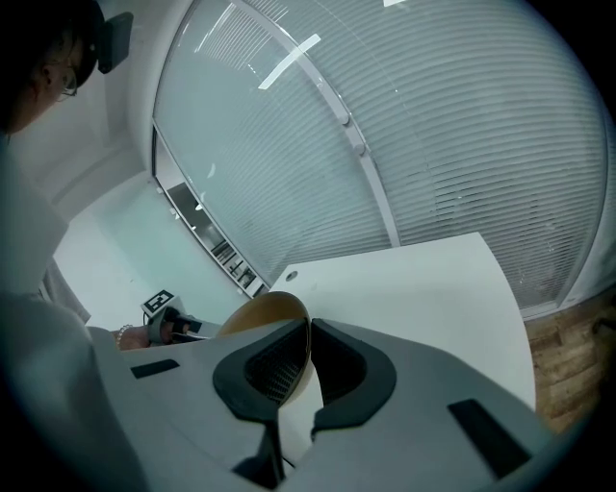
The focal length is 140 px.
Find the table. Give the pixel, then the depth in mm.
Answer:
(423, 287), 269 mm

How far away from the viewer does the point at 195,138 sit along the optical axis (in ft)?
1.892

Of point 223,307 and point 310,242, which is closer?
point 310,242

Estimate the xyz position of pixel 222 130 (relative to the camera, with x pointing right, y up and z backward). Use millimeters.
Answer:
(-389, 532, -500)

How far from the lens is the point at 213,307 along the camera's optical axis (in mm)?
1531

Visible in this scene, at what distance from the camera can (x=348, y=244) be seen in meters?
0.616

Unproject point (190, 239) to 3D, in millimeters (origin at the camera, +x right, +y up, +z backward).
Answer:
(-1418, 75, -1463)

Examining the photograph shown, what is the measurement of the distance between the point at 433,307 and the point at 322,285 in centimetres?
32.4

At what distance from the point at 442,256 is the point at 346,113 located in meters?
0.461

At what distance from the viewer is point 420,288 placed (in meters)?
0.275

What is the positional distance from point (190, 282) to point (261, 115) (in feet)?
5.904

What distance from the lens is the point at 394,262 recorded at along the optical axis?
1.257 ft

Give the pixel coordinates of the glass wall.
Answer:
(433, 135)

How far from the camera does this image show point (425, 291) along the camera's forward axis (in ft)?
0.854

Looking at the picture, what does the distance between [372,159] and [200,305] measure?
205.2 cm

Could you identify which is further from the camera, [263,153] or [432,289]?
[263,153]

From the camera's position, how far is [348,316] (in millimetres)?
327

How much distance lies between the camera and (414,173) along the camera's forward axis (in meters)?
0.343

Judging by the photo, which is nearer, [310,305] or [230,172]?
[310,305]

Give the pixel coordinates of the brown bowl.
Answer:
(261, 311)
